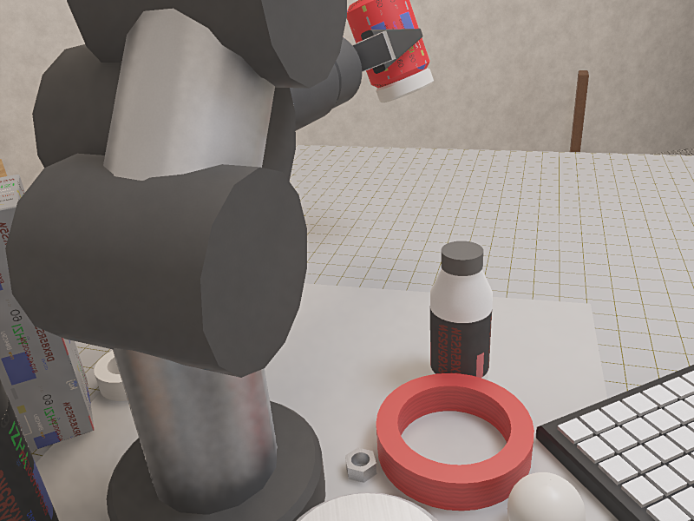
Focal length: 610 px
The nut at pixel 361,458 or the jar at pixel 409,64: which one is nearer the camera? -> The nut is nearer.
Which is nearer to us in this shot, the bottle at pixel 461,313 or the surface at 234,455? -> The surface at 234,455.
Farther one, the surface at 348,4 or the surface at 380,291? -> The surface at 348,4 is the more distant one.
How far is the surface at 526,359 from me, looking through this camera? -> Around 508 mm.
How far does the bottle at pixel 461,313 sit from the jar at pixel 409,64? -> Somewhere around 256 mm.
